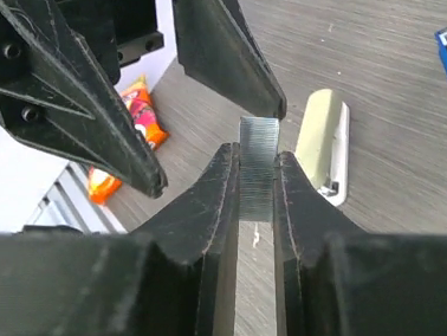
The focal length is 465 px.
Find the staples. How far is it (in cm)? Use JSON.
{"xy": [260, 135], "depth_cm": 15.0}
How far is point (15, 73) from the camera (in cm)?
18.4
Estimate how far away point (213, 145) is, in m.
0.55
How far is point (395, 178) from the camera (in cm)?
39.4
